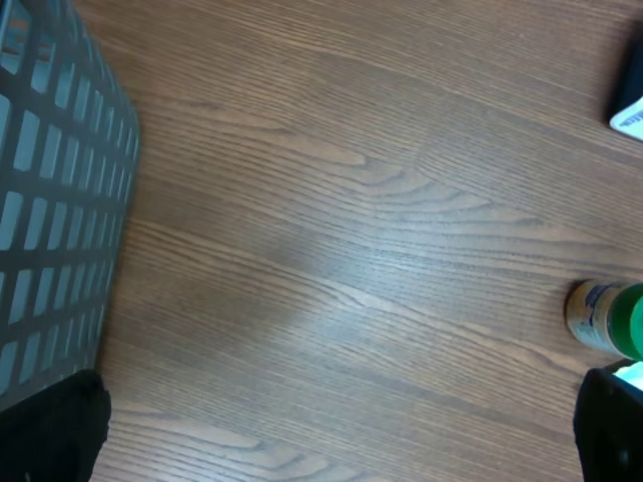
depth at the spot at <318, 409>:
15.9 inches
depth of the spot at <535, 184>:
16.9 inches
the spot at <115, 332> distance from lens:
15.4 inches
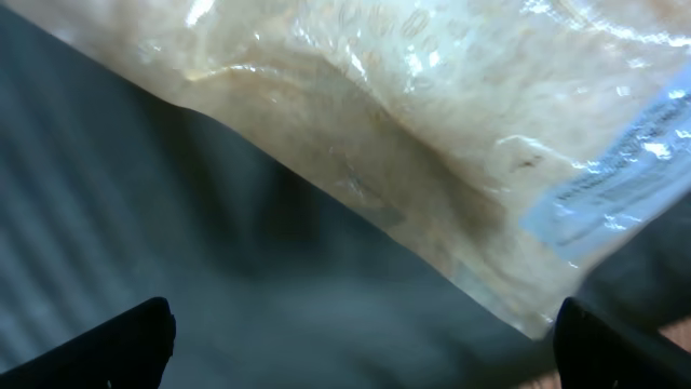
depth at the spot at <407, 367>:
6.1 inches
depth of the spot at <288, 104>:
4.8 inches
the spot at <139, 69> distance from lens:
4.4 inches
